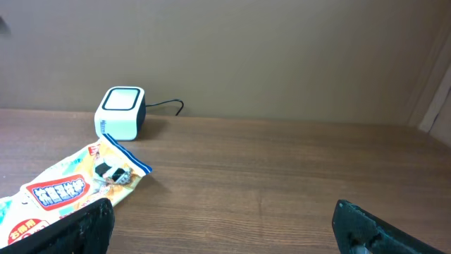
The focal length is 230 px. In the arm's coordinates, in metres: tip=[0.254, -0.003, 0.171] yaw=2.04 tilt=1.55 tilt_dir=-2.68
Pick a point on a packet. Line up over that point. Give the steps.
Packet: pixel (101, 173)
Spot straight below the gripper: below the image
Offset right in the image ≈ -0.173 m
Offset up in the image ≈ 0.200 m
Image right, in the arm's axes = (cos(yaw), sin(yaw)) = (cos(2.04), sin(2.04)) = (-0.452, 0.892)
Image up, in the arm's axes = (-sin(yaw), cos(yaw)) = (-0.892, -0.452)
Move = offset right * image right + offset up * image up = -0.173 * (-0.452, 0.892) + 0.200 * (-0.892, -0.452) = (-0.100, -0.245) m
Target = tip + move = (0.254, -0.003) + (-0.100, -0.245) = (0.154, -0.248) m
Length of the move = sqrt((-0.100)^2 + (-0.245)^2) = 0.265 m
Lined up already (within 0.02 m)? 0.265 >= 0.02, so no
